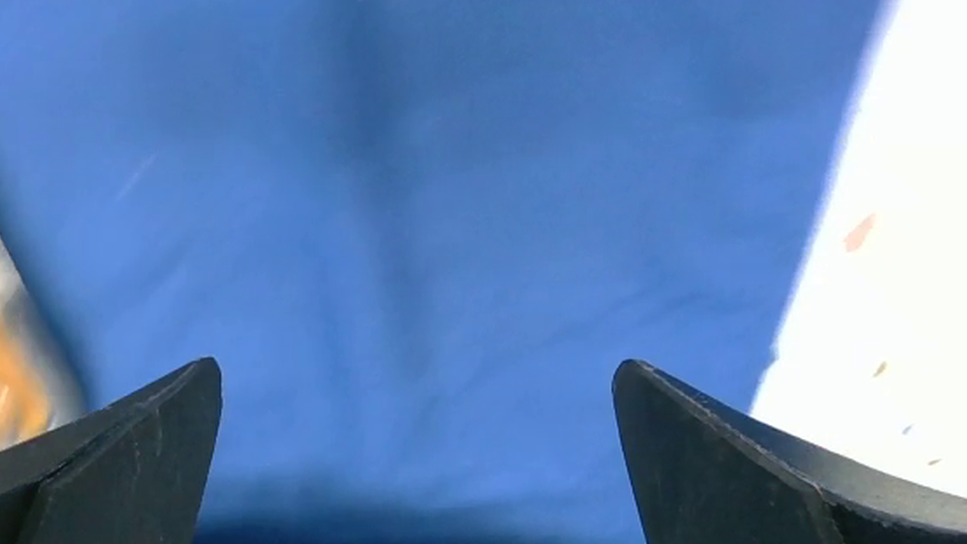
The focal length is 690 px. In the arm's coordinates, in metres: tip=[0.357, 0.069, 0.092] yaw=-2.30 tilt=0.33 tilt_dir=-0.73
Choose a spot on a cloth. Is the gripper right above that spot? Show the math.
Cloth: pixel (419, 143)
Going straight down, the gripper lands at: (419, 216)
Error right in the image: about -0.001 m
Error up in the image: about 0.025 m
Image right, in the arm's axes = (cos(yaw), sin(yaw)) = (cos(-2.30), sin(-2.30)) = (-0.666, -0.746)
Image up, in the arm's axes = (-sin(yaw), cos(yaw)) = (0.746, -0.666)
Move = error right * image right + error up * image up = -0.001 * (-0.666, -0.746) + 0.025 * (0.746, -0.666) = (0.019, -0.016) m
Target = tip + move = (0.357, 0.069) + (0.019, -0.016) = (0.376, 0.053) m
Distance to move = sqrt(0.019^2 + (-0.016)^2) = 0.025 m
Lined up (within 0.02 m)? 0.025 >= 0.02, so no
